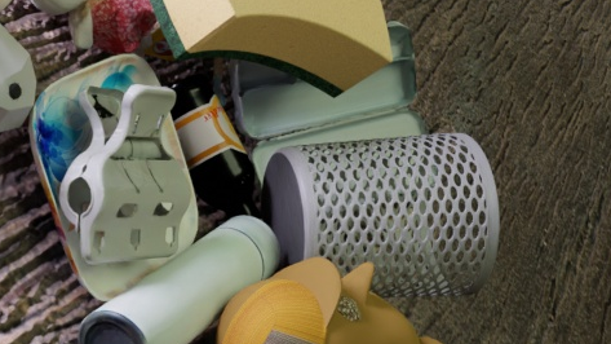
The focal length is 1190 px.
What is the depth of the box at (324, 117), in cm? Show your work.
Opposite edges: (235, 124), (417, 78)
Real size ≈ 19.3 cm
Apparent size = √((417 - 235)² + (124 - 78)²) = 188 px
Distance = focal length × real size / apparent size = 1190 × 19.3 / 188 = 122.2 cm
